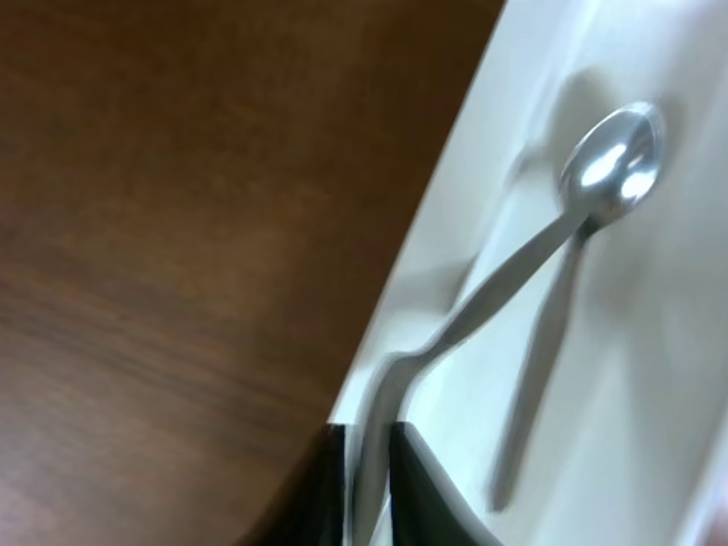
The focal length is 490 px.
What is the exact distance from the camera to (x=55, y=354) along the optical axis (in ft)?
0.608

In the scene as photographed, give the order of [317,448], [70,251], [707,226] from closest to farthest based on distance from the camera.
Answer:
[317,448], [707,226], [70,251]

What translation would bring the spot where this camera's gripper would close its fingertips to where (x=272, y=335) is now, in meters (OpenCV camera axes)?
(-0.034, -0.011, 0.084)

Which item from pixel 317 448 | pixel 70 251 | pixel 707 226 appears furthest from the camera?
pixel 70 251

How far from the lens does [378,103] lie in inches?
7.13

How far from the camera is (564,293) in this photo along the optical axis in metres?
0.171

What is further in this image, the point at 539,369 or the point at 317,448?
the point at 539,369

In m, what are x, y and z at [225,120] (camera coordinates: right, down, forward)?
(-0.052, -0.057, 0.186)

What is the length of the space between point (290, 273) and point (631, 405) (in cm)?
12.7

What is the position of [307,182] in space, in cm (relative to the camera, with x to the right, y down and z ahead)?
(-2.1, -3.3, 18.2)

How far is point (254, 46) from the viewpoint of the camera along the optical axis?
0.187 meters

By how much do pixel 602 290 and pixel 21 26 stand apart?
0.243 m

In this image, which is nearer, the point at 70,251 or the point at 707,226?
the point at 707,226

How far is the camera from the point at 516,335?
17.1cm

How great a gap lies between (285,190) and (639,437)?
152mm

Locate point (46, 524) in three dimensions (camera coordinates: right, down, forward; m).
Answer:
(-0.117, 0.093, 0.181)

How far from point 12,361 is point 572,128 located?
0.225 meters

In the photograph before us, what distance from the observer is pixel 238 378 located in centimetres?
17.9

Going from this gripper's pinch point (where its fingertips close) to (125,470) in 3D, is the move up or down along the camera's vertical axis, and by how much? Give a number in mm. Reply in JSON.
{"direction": "down", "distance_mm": 39}

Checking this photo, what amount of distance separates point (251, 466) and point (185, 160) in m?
0.115

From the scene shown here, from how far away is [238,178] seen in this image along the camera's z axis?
0.184 metres

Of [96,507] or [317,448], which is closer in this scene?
[317,448]

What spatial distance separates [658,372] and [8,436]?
0.775 ft

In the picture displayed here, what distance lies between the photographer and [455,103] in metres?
0.179

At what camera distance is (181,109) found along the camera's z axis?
0.187m

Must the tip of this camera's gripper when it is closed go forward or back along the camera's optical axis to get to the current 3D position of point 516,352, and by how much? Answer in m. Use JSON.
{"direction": "forward", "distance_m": 0.076}

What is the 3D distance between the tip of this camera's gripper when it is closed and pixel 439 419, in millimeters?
79
